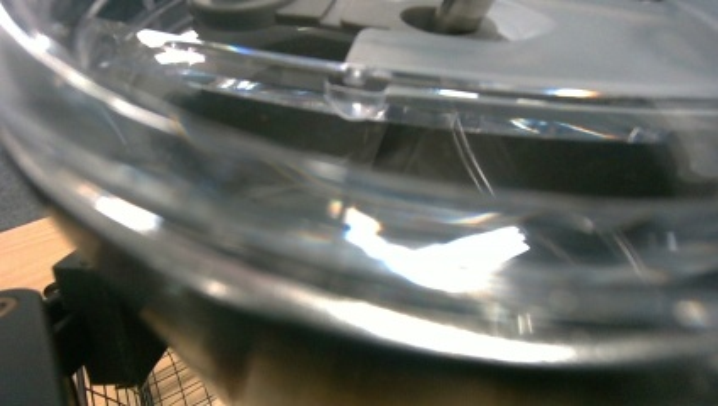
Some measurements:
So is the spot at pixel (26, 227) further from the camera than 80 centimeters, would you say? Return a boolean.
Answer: False
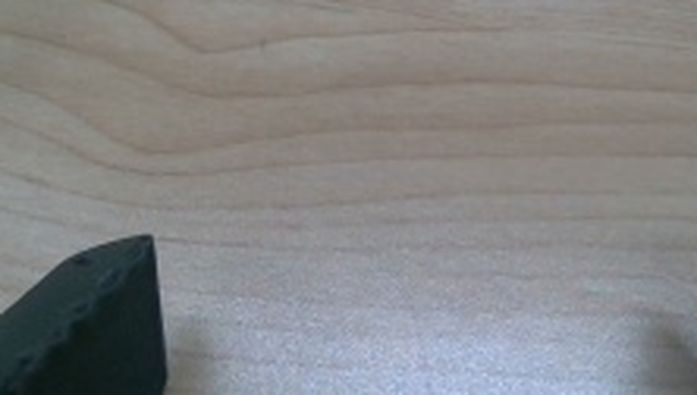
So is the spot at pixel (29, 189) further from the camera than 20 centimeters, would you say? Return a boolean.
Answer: False
